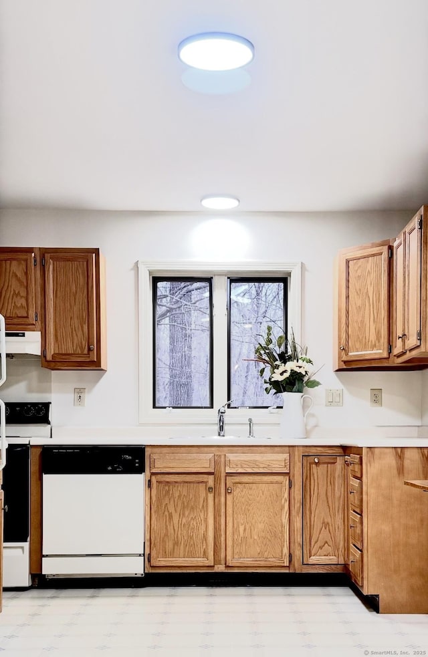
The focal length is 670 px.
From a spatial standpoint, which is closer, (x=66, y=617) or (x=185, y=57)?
(x=185, y=57)

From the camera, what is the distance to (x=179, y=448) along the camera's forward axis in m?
4.15

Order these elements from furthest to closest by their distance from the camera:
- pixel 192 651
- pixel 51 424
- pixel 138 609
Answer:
1. pixel 51 424
2. pixel 138 609
3. pixel 192 651

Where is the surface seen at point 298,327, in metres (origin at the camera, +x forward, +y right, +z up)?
(4.75, 0.60, 0.00)

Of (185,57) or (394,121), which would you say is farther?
(394,121)

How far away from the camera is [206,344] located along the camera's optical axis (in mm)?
4863

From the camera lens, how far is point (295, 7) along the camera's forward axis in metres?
2.20

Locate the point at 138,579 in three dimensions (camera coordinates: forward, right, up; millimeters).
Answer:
(4090, -462, -1530)

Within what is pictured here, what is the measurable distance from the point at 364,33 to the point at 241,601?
117 inches

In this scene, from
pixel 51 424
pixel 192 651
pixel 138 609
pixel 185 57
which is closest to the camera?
pixel 185 57

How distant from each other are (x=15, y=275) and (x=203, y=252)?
1.30 m

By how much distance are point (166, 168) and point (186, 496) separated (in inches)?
77.5

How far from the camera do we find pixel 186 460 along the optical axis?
4141mm

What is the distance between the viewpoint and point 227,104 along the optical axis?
2971 millimetres

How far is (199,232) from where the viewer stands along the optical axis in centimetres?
479

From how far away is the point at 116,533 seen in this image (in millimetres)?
4078

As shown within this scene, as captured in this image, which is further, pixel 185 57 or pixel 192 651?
pixel 192 651

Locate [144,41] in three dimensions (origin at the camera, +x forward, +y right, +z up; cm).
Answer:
(242, -25, 103)

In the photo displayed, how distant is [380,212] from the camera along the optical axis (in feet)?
15.8

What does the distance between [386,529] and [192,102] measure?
7.89ft

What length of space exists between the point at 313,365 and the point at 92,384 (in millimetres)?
1554

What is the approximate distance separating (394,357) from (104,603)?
7.40ft

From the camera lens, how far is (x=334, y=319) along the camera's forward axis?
4.71m
